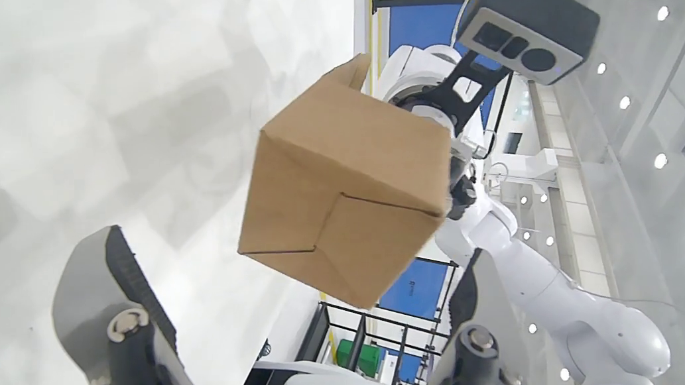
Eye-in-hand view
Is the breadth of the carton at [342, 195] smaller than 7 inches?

yes

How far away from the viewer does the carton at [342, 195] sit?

5.3 inches

